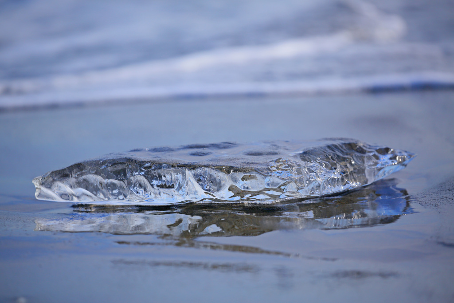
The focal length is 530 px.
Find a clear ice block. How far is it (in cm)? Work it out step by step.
Position in the image: (223, 174)
Edge pixels: (35, 185), (414, 155)
Apparent size = sqrt((414 - 35)^2 + (185 - 155)^2) = 380 px
Physical size: about 47.0 cm
Depth = focal length * physical size / apparent size = 530 * 47.0 / 380 = 65.6 cm
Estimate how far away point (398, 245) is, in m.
0.525
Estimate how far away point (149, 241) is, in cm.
54.8
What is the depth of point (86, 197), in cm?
65.7
